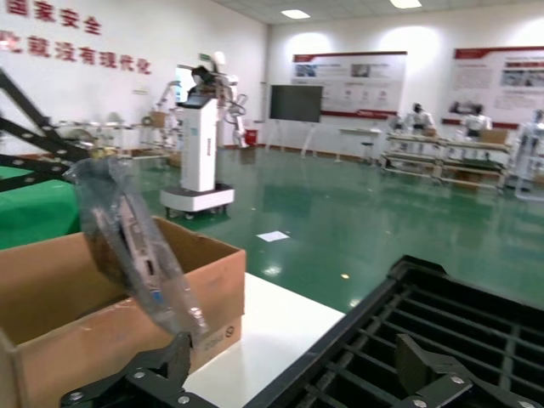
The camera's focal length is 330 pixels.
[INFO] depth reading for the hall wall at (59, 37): 5.1 m.
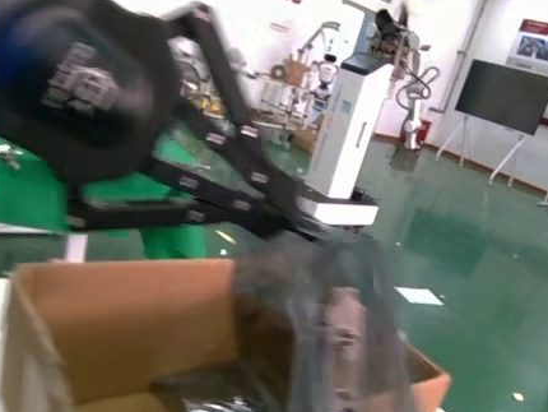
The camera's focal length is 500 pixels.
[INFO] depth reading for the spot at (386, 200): 4.6 m.
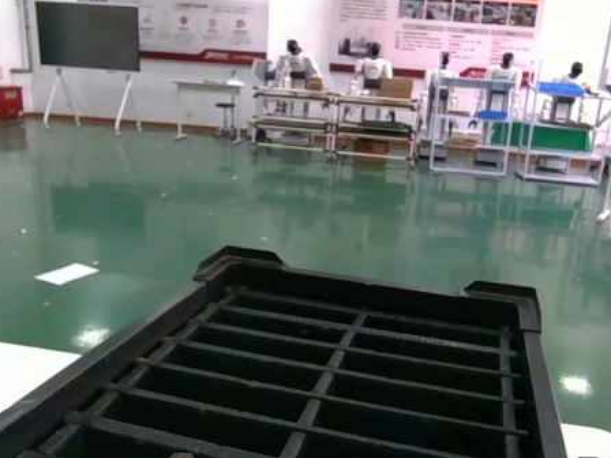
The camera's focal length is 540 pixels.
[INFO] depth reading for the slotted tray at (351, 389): 0.4 m.
